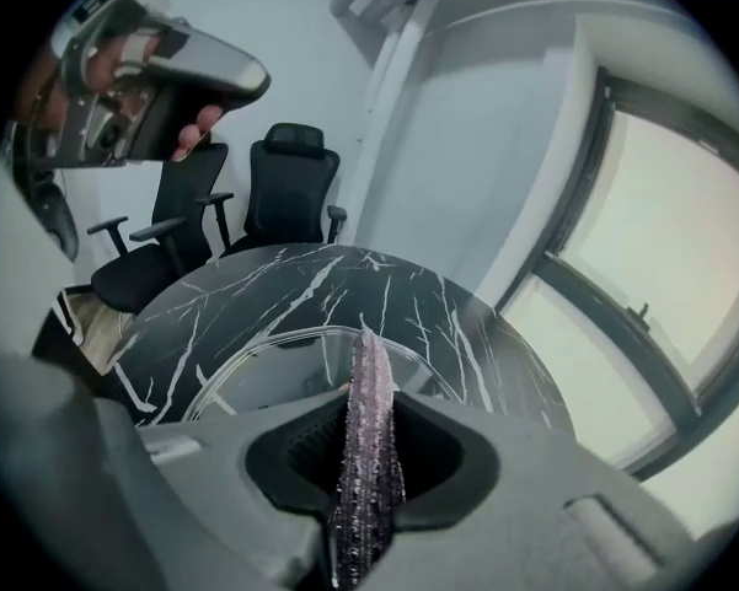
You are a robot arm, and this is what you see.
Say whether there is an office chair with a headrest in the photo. Yes, there is a black office chair with a headrest behind the table.
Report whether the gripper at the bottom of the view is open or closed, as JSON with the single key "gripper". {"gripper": "closed"}
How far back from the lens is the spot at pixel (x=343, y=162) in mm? 986
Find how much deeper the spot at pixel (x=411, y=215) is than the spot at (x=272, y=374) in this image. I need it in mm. 600
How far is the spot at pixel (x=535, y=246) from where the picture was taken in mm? 527
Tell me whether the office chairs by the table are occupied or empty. The office chairs are empty.
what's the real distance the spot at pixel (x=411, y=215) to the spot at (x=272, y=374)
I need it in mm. 812
